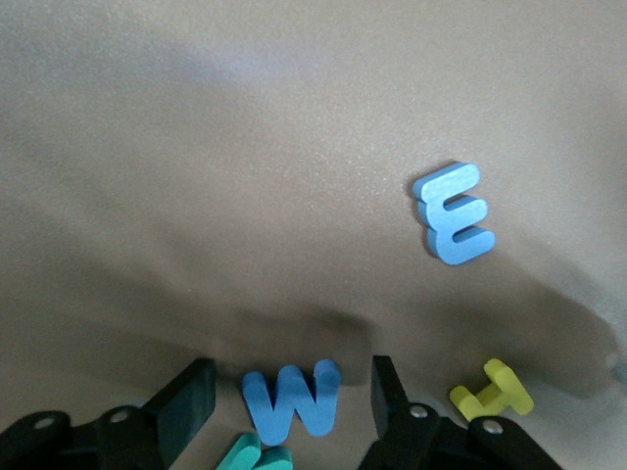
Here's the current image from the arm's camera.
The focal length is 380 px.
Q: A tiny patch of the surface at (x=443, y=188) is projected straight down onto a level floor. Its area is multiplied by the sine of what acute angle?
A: ~90°
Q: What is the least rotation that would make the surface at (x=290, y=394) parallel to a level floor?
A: ~1°
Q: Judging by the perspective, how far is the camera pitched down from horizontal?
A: ~72°
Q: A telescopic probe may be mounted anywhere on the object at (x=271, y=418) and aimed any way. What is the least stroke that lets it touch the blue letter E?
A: ~59 mm
